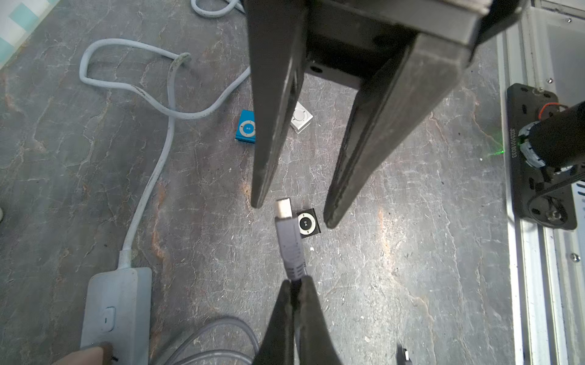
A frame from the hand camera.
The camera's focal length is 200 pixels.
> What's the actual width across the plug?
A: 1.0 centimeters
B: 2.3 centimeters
A
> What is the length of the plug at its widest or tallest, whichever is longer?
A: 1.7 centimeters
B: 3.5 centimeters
B
